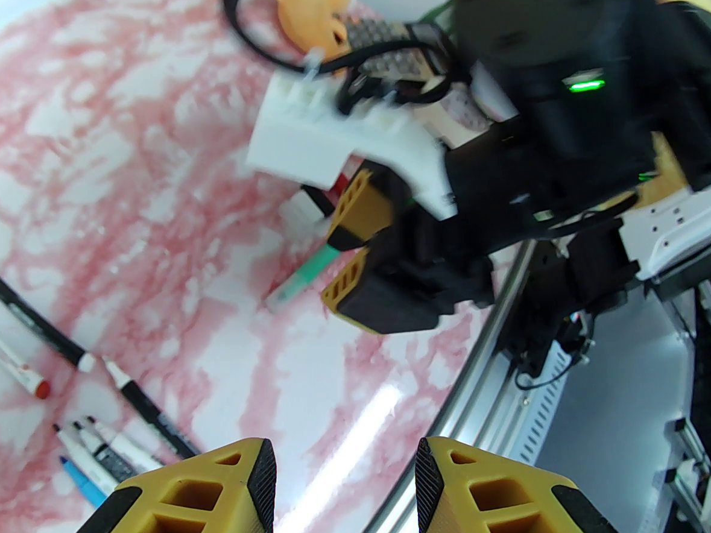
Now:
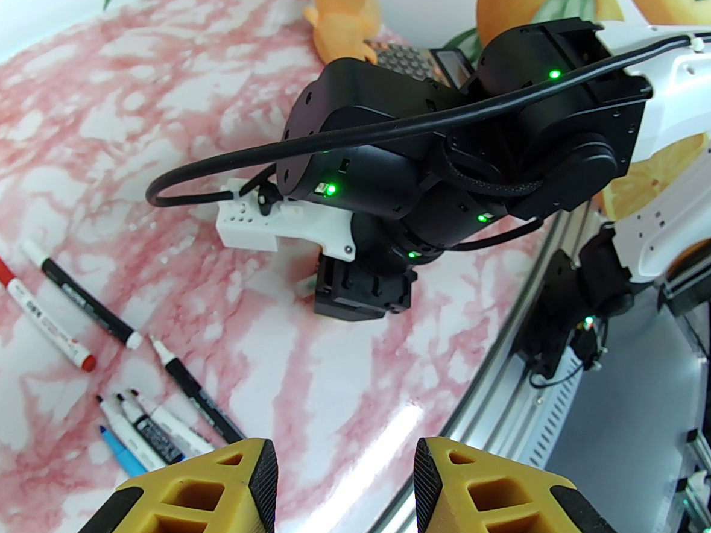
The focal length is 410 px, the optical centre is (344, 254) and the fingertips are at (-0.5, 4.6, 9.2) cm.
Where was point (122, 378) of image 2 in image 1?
[78, 405]
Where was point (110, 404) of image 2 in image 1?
[68, 433]
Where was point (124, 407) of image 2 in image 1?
[82, 437]
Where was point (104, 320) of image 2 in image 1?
[54, 342]
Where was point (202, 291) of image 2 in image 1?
[156, 303]
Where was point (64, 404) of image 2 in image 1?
[23, 434]
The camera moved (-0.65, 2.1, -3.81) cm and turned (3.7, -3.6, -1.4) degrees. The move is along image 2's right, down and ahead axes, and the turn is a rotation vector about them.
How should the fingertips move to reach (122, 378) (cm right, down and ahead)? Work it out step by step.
In image 1: (78, 405)
Lens distortion: too large to triangulate
Depth ≈ 26.8 cm
Right of the camera ≈ -17.1 cm
Down from the camera ≈ 9.6 cm
Offset = (right, down, depth) − fingertips = (-17.1, 9.6, 26.8) − (-0.5, 4.6, 9.2) = (-16.6, 5.0, 17.6) cm
Between the fingers? no
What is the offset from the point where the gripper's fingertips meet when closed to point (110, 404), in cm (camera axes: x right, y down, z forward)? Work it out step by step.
In image 1: (68, 433)
Lens distortion: too large to triangulate
Depth ≈ 24.7 cm
Right of the camera ≈ -17.3 cm
Down from the camera ≈ 11.1 cm
Offset = (right, down, depth) − fingertips = (-17.3, 11.1, 24.7) − (-0.5, 4.6, 9.2) = (-16.8, 6.5, 15.5) cm
Between the fingers? no
